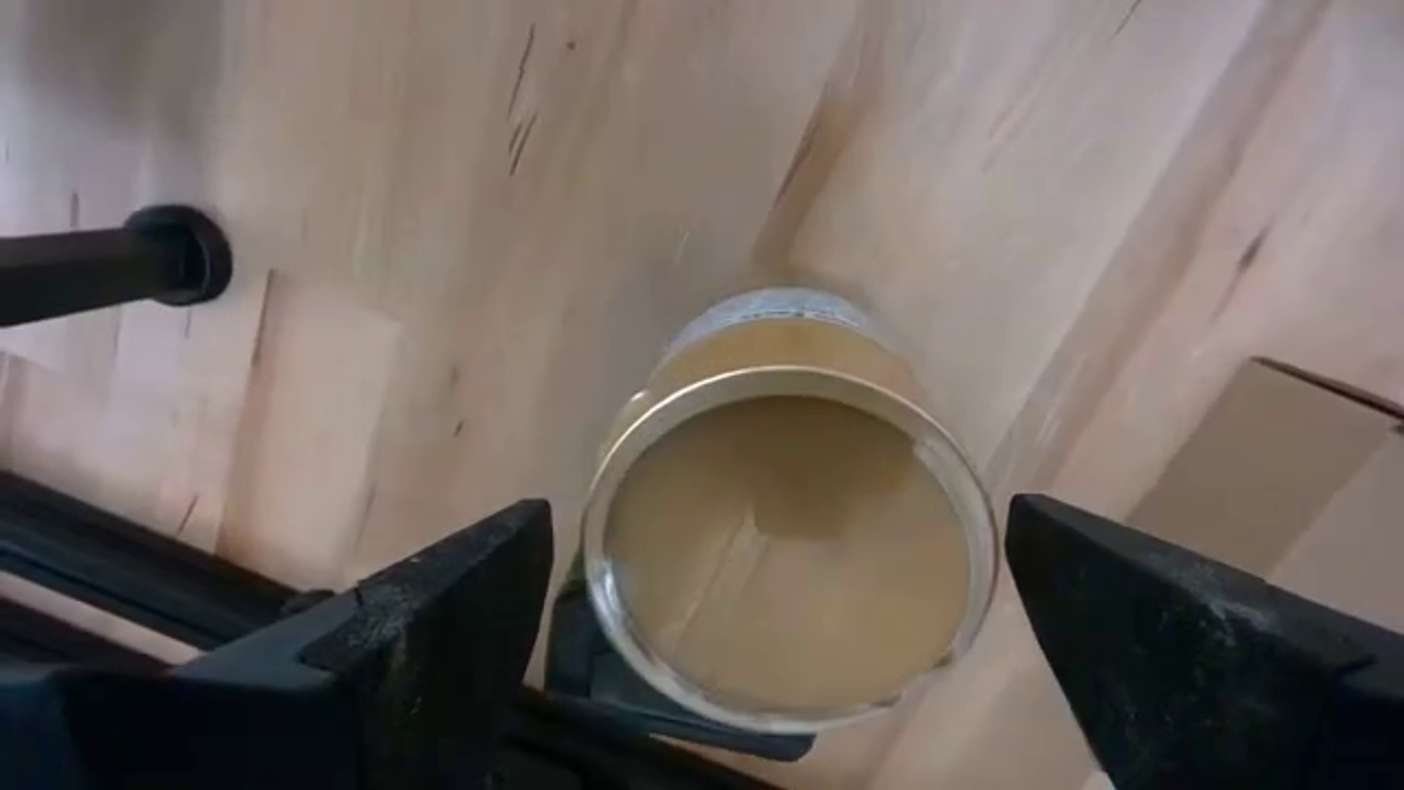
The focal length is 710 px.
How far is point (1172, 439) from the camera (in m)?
0.202
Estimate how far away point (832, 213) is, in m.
0.192
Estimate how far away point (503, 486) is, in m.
0.228
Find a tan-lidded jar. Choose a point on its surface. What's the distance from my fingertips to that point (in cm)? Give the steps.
Where the fingertips would meet: pixel (772, 525), depth ~ 11.0 cm
Tan-lidded jar: pixel (793, 556), depth ~ 10.2 cm
Forward = object depth - fingertip depth = 10.2 - 11.0 = -0.8 cm
Right of the fingertips ~ 0.2 cm
Down from the fingertips ~ 0.3 cm
Straight-line distance = sqrt(forward**2 + right**2 + down**2) = sqrt((-0.8)**2 + 0.2**2 + 0.3**2) = 0.9 cm
